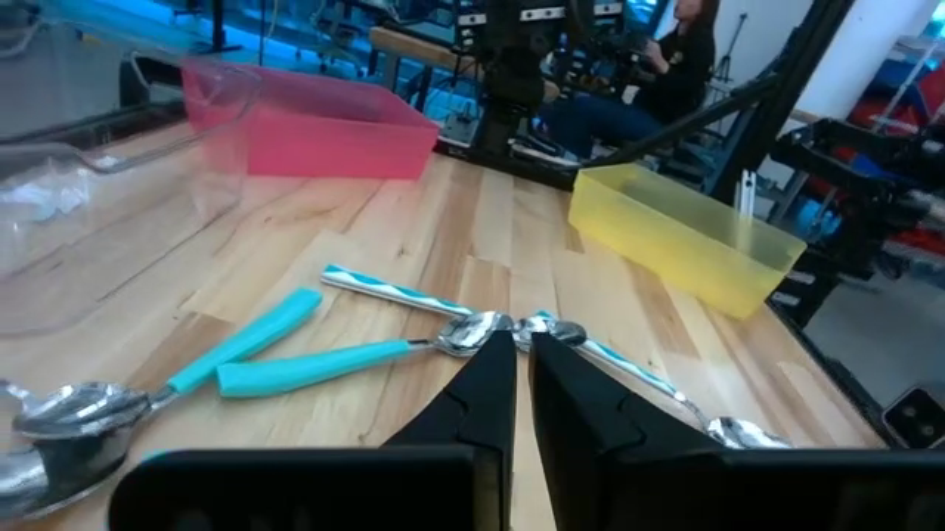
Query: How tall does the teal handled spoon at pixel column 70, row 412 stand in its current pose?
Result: 0.015 meters.
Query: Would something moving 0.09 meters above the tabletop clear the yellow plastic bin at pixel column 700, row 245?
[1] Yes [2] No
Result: 1
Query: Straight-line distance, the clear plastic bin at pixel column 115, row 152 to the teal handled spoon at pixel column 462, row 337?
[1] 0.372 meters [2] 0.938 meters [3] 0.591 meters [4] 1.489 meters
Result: 1
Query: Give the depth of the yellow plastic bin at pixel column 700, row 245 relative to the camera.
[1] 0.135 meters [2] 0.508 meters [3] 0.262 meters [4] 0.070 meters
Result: 2
